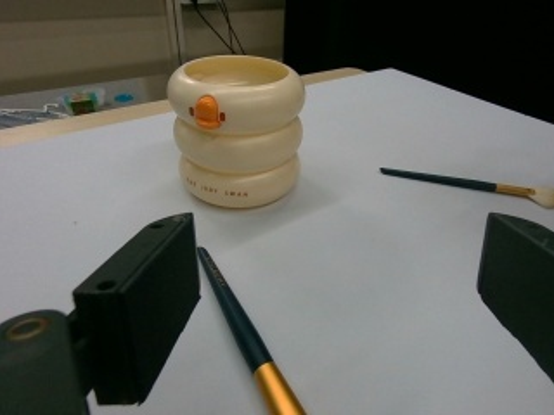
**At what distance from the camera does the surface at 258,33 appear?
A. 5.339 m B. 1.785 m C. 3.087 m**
B. 1.785 m

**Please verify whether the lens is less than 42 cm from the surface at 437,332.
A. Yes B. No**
A. Yes

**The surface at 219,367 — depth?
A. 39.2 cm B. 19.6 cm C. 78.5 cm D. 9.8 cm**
B. 19.6 cm

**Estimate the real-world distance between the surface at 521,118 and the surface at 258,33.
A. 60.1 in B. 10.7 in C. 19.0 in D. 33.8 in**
A. 60.1 in

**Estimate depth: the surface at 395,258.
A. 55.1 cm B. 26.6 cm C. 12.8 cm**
B. 26.6 cm

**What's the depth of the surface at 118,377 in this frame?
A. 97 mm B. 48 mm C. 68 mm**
C. 68 mm

